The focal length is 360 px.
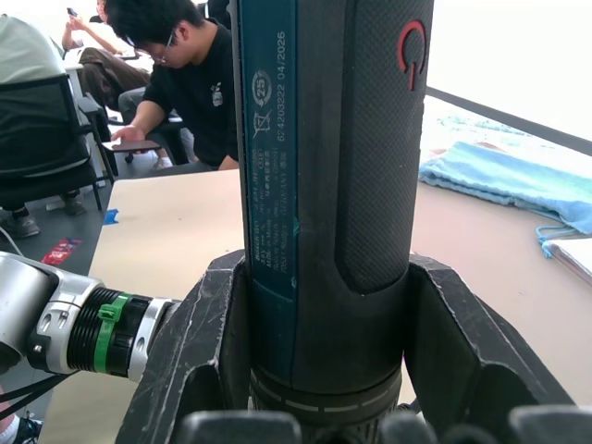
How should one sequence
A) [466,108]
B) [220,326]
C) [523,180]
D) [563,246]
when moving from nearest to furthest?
[220,326]
[563,246]
[523,180]
[466,108]

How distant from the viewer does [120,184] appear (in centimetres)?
61.8

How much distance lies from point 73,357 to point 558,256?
0.525 metres

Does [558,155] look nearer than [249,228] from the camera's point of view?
No

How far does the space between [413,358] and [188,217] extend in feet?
1.593

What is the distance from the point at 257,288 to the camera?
0.247ft

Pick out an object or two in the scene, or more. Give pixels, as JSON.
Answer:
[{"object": "seated person", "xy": [185, 83]}]

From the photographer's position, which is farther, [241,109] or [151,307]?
[151,307]

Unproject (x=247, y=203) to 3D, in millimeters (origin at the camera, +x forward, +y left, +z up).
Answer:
(71, 10, 2)

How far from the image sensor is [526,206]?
560 mm

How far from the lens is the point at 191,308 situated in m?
0.066

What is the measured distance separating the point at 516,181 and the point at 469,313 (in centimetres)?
63.6

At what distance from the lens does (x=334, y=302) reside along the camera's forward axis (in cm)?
6.9

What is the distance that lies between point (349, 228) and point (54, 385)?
0.295 meters

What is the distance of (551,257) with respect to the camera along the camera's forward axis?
460mm

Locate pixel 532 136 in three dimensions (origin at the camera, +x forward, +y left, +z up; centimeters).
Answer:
(85.3, -54.1, 18.3)

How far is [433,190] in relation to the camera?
0.616 m

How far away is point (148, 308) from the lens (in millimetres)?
243
